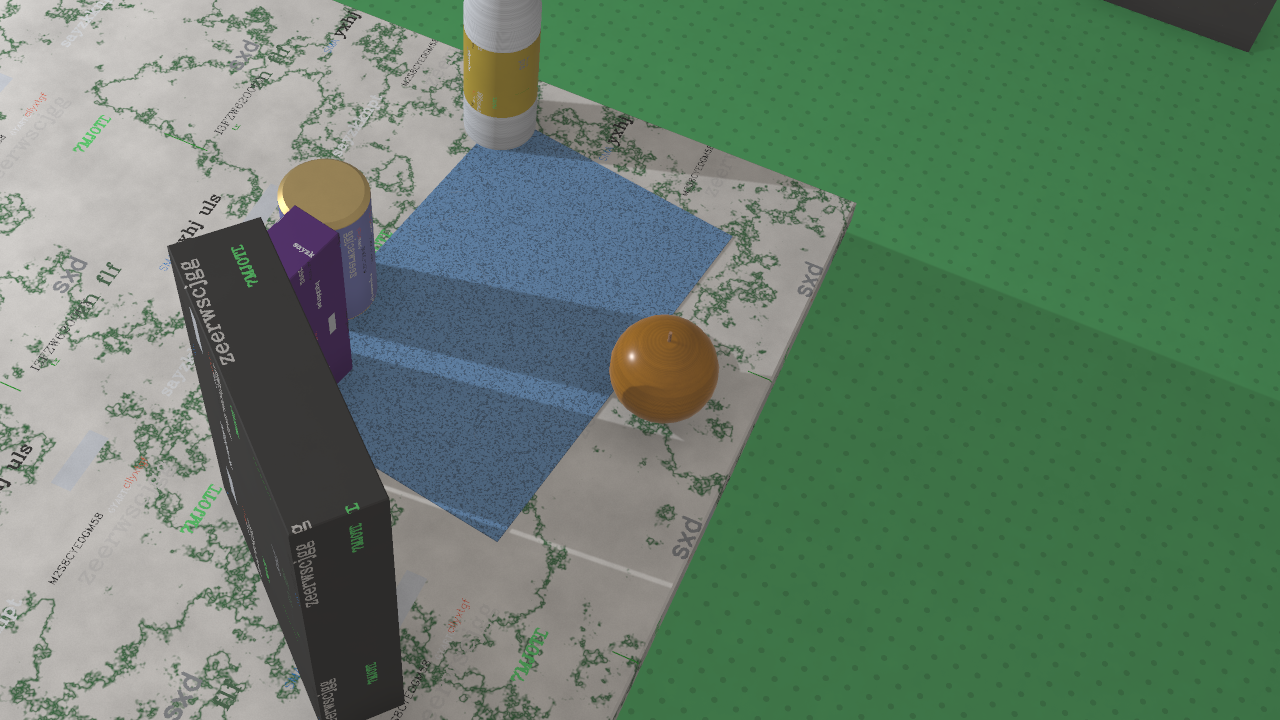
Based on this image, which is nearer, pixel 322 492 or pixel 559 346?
pixel 322 492

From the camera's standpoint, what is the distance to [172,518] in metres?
1.223

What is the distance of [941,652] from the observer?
2.203m

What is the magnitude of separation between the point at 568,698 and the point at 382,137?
51.1 centimetres

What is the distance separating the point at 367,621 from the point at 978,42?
2019mm

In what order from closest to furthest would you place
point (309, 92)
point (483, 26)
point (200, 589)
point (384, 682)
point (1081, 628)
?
point (384, 682), point (200, 589), point (483, 26), point (309, 92), point (1081, 628)

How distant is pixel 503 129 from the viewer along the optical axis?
1409 mm

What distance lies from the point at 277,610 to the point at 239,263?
10.76 inches

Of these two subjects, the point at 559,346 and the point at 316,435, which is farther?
the point at 559,346

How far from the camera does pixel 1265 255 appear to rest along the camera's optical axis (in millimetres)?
2607

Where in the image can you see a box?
(294, 470)

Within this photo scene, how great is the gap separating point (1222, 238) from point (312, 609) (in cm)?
197.5

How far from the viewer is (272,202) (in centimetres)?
138.3

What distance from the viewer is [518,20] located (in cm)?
131.4

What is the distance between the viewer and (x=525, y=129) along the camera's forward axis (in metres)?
1.423

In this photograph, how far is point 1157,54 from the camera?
282.1 cm

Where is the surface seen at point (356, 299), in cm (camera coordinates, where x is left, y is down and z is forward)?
(21.3, -4.5, 130.6)

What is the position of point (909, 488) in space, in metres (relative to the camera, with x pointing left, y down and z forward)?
(-0.362, 0.173, 2.332)
